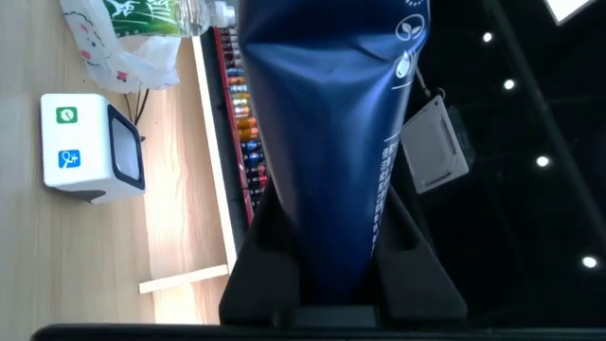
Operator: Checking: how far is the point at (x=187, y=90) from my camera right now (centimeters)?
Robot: Around 84.0 cm.
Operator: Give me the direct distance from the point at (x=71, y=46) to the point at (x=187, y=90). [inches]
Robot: Around 17.0 in.
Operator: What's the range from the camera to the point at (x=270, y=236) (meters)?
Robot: Around 0.086 m.
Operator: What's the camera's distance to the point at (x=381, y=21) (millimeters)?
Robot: Around 49 mm.
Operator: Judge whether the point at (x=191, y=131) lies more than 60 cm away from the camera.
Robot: Yes.
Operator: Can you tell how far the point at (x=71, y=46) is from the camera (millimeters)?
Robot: Around 412 mm.
